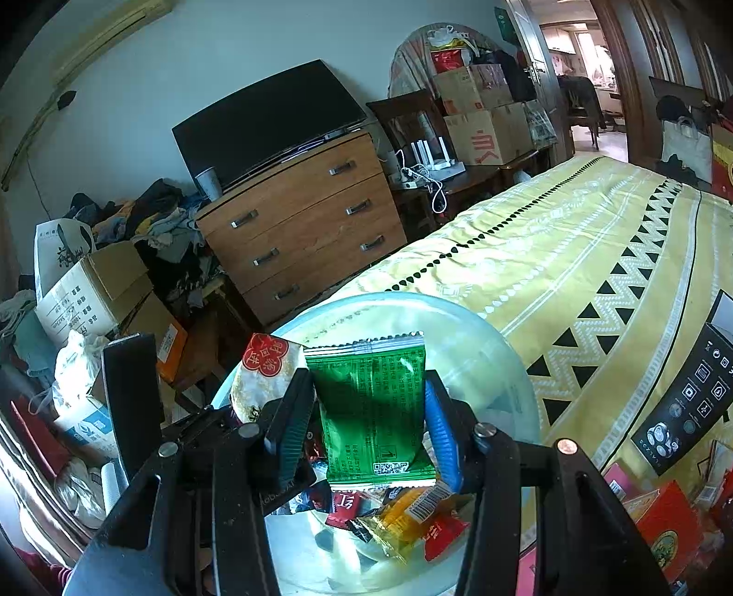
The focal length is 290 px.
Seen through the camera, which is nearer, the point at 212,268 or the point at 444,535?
the point at 444,535

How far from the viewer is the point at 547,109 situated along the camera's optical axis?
4.643ft

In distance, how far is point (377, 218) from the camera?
1.179 m

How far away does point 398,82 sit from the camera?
129.1 centimetres

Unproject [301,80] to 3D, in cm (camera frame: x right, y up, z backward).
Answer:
(-31.8, 107.0, -106.4)

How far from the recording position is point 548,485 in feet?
0.177

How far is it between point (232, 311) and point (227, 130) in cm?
81.4

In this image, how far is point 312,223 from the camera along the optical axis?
1.069 metres

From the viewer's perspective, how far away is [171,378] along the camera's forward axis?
0.713 meters

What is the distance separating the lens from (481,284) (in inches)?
18.67

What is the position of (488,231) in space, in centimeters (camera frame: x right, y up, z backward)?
(27.6, 15.2, -58.9)

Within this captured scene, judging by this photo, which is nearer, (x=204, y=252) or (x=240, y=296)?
(x=204, y=252)

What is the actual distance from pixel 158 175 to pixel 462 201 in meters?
1.482

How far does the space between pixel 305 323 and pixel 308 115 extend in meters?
1.137

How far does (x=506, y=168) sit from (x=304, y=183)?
1039mm

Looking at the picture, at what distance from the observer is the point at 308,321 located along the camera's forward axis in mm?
361

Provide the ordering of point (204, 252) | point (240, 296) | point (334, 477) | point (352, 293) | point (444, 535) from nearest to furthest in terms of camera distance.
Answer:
point (334, 477), point (444, 535), point (352, 293), point (204, 252), point (240, 296)

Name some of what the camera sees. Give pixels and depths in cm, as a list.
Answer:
- green foil snack packet (371, 404): 10.8 cm
- yellow patterned bedspread (575, 237): 47.0 cm
